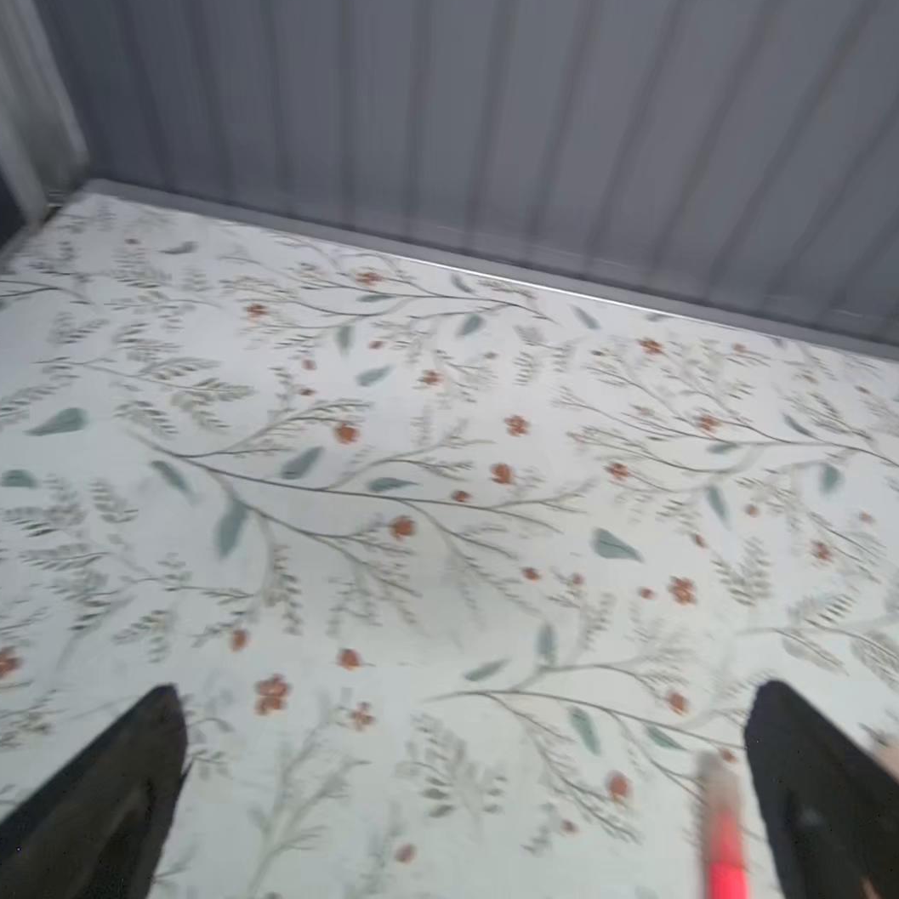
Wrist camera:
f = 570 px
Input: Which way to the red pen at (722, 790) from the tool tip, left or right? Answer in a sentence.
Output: Relative to the gripper, the red pen at (722, 790) is on the right.
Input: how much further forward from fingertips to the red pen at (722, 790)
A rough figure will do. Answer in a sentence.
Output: Along where the gripper points, the separation between its tips and the red pen at (722, 790) is 11 cm.
